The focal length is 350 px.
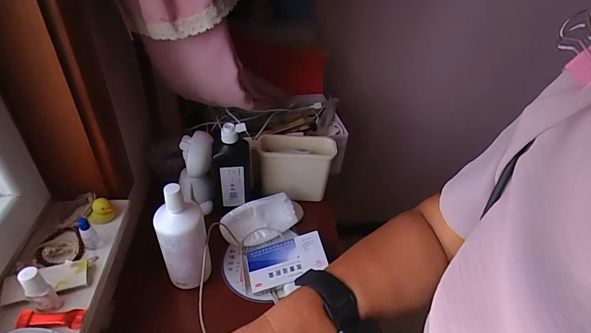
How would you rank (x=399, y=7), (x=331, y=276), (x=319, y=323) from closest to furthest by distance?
1. (x=319, y=323)
2. (x=331, y=276)
3. (x=399, y=7)

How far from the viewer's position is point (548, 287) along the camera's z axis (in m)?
0.16

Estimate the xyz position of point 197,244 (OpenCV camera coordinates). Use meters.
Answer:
(-0.146, 0.117, 0.518)

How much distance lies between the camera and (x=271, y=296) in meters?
0.57

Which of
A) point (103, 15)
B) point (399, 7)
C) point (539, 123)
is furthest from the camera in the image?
point (399, 7)

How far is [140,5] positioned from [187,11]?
6.5cm

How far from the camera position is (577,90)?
18.3 cm

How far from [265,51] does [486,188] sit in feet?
2.57

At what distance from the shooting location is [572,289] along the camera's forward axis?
0.498 feet

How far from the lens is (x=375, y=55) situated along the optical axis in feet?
3.16

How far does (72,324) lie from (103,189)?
0.20 metres

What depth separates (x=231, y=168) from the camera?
0.60 meters

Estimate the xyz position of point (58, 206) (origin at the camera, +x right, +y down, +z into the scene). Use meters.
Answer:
(-0.367, 0.062, 0.536)

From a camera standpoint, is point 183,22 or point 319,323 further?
point 183,22

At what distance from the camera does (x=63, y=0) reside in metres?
0.43

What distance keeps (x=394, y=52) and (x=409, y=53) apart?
0.08 m

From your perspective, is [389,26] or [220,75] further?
[389,26]

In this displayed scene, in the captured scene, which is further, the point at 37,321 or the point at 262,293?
the point at 262,293

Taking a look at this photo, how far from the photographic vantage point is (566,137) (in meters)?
0.18

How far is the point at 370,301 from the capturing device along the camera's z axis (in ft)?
0.95

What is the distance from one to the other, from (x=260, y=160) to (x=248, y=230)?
0.539 ft

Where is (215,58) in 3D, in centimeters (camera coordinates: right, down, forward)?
(-12.2, -16.4, 52.8)

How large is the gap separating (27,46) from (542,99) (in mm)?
499
